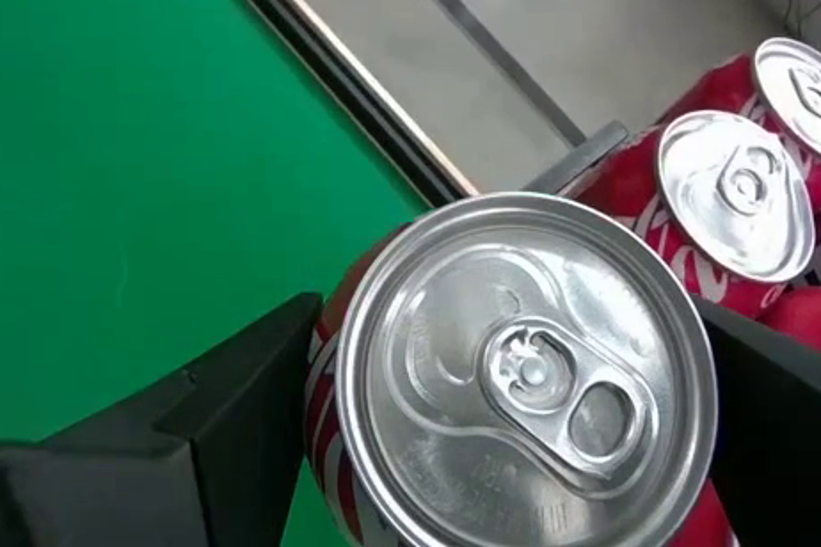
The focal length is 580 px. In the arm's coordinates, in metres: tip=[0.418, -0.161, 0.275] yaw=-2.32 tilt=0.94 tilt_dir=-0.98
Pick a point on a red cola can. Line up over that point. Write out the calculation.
Red cola can: at (523, 375)
Spot straight below the gripper: (510, 323)
Offset right in the image ≈ -0.008 m (as if seen from straight overhead; perspective puts the point's pixel right of the landing spot)
Offset up in the image ≈ -0.019 m
Image right, in the arm's axes = (cos(yaw), sin(yaw)) = (cos(-2.32), sin(-2.32)) = (-0.681, -0.732)
Image up, in the arm's axes = (-sin(yaw), cos(yaw)) = (0.732, -0.681)
Move = offset right × image right + offset up × image up = -0.008 × (-0.681, -0.732) + (-0.019) × (0.732, -0.681) = (-0.008, 0.019) m
Goal = tip + move = (0.418, -0.161) + (-0.008, 0.019) = (0.410, -0.142) m
Length of the move = √((-0.008)² + 0.019²) = 0.021 m
Already lined up (within 0.02 m)? 0.021 ≥ 0.02, so no
